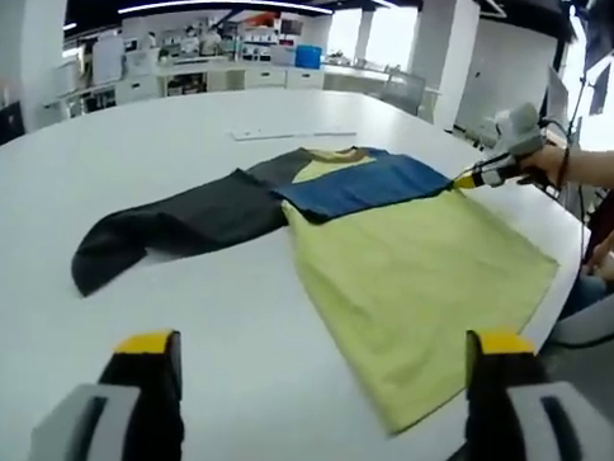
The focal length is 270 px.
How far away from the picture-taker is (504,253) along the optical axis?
1.007 ft

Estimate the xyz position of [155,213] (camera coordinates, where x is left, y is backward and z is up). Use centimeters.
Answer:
(15.0, -23.6, 1.6)

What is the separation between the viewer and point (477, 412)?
62 mm

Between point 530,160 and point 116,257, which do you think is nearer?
point 116,257

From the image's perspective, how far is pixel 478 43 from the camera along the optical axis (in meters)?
3.172

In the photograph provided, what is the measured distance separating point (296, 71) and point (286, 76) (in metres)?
0.110

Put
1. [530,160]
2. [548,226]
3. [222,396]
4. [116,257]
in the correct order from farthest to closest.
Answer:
[548,226]
[530,160]
[116,257]
[222,396]

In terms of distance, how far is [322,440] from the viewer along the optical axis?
0.446 feet

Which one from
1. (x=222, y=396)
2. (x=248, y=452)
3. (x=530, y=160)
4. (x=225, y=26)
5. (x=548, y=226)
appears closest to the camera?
(x=248, y=452)

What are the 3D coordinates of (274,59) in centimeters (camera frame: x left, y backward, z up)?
(37.9, -251.8, 186.8)

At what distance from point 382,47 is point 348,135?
17.706 ft

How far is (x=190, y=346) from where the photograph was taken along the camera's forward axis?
183 mm

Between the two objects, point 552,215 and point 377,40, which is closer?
point 552,215

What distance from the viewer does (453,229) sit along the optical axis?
34.1 centimetres

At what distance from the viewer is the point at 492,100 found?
3.400 m

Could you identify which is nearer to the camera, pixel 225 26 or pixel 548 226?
pixel 548 226

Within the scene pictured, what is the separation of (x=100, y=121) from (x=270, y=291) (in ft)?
2.842

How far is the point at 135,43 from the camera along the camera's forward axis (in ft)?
11.938

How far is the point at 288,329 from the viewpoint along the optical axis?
20.7 centimetres

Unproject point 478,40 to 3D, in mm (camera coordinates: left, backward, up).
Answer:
(-2980, -3139, 3379)

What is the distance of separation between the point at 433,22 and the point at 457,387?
15.178ft

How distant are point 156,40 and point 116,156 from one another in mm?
5893

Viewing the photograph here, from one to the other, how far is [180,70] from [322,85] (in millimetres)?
1394
